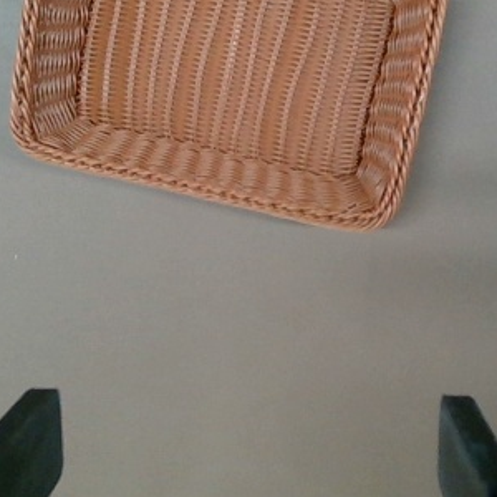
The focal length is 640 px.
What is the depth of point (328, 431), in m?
0.644
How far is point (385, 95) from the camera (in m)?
0.581
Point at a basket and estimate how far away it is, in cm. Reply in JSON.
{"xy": [222, 48], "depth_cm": 59.2}
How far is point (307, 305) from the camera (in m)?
0.626
